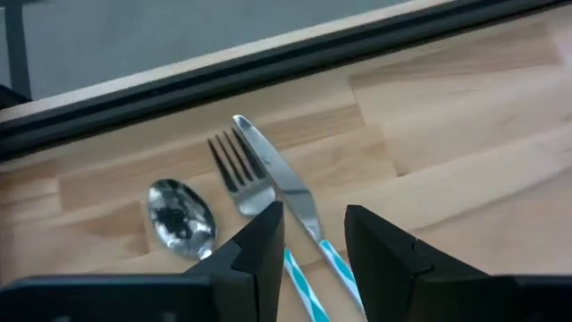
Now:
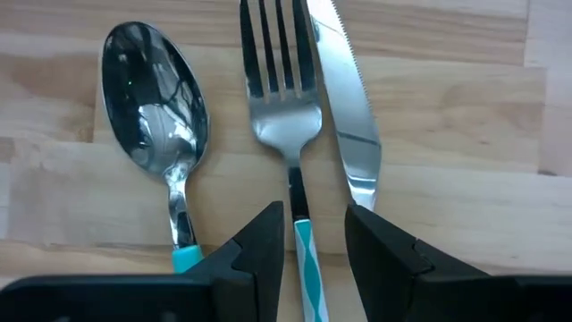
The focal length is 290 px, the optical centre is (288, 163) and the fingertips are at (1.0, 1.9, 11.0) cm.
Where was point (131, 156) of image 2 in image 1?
[176, 251]
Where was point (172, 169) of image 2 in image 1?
[202, 249]
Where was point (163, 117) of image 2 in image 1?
[189, 225]
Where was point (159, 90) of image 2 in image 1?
[183, 210]
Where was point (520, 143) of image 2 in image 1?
[382, 165]
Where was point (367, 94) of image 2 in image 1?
[292, 168]
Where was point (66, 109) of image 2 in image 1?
[128, 239]
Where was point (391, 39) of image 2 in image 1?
[294, 137]
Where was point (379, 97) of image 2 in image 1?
[299, 168]
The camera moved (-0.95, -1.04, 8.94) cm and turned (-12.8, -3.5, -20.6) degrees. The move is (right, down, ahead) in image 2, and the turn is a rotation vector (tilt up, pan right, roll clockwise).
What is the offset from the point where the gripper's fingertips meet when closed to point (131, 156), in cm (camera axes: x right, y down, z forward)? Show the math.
In image 1: (176, 251)
Lens distortion: small
Corrected for the turn = (176, 251) rotated by (12.8, 3.5, 20.6) degrees = (187, 145)
Disparity in x = 187 − 131 = 56 px
Pixels from centre = 187 − 288 = -101 px
Depth = (focal length × move right − pixels from centre × move ahead) / disparity = (290 × (-0.95) − (-101) × 8.94) / 56 = (-275.5 − (-902.94)) / 56 = 627.44 / 56 = 11.2 cm
Right of the camera = (x − centre x) × depth / focal length = (131 − 288) × 11.2 / 290 = -6.1 cm
Down from the camera = (y − centre y) × depth / focal length = (156 − 163) × 11.2 / 290 = -0.3 cm
Offset = (right, down, depth) − fingertips = (-6.1, -0.3, 11.2) − (1.0, 1.9, 11.0) = (-7.1, -2.2, 0.2) cm
Is that point where the fingertips would close? no
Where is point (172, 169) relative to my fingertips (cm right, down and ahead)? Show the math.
In image 1: (202, 249)
Lens distortion: small
Corrected for the turn = (202, 249) rotated by (12.8, 3.5, 20.6) degrees = (211, 152)
Disparity in x = 211 − 172 = 39 px
Pixels from centre = 211 − 288 = -77 px
Depth = (focal length × move right − pixels from centre × move ahead) / disparity = (290 × (-0.95) − (-77) × 8.94) / 39 = (-275.5 − (-688.38)) / 39 = 412.88 / 39 = 10.6 cm
Right of the camera = (x − centre x) × depth / focal length = (172 − 288) × 10.6 / 290 = -4.2 cm
Down from the camera = (y − centre y) × depth / focal length = (169 − 163) × 10.6 / 290 = 0.2 cm
Offset = (right, down, depth) − fingertips = (-4.2, 0.2, 10.6) − (1.0, 1.9, 11.0) = (-5.2, -1.7, -0.4) cm
Is that point where the fingertips would close? no
